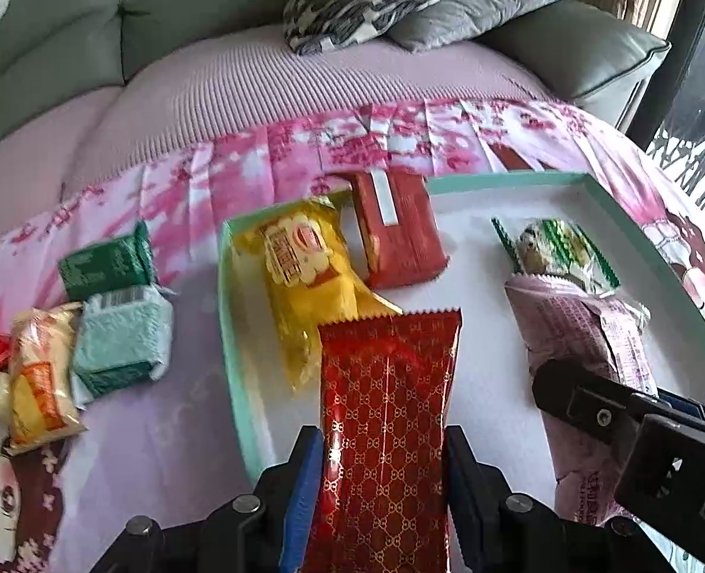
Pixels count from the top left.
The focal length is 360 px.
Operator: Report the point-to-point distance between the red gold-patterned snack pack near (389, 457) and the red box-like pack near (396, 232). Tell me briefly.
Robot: 12.3cm or so.
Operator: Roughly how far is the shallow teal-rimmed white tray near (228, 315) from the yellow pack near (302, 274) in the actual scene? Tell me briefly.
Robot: Close to 4.5cm.
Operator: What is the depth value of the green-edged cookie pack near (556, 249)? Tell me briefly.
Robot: 20.5cm or so.
